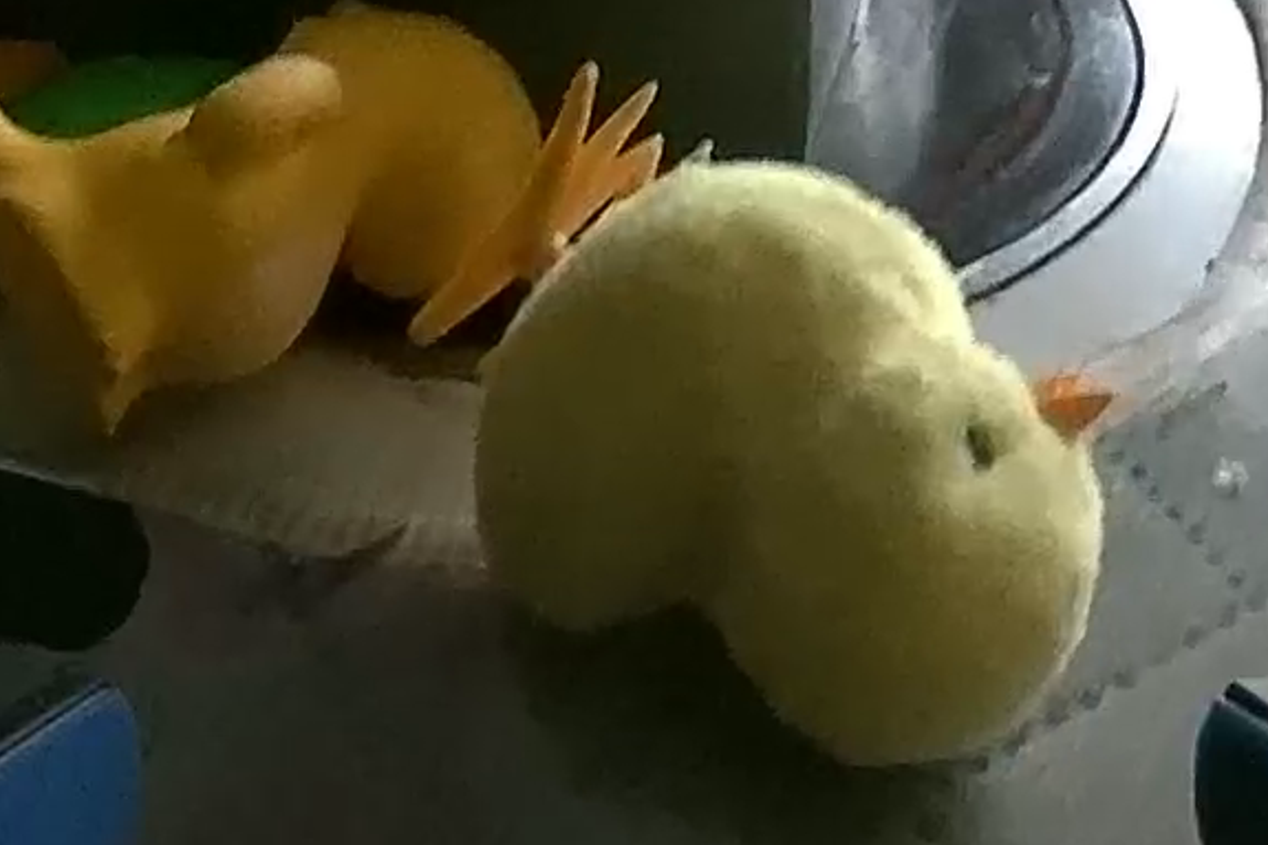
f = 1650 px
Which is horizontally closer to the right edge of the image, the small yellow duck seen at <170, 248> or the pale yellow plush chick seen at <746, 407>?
the pale yellow plush chick

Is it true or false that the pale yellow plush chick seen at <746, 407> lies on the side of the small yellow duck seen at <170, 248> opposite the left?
true

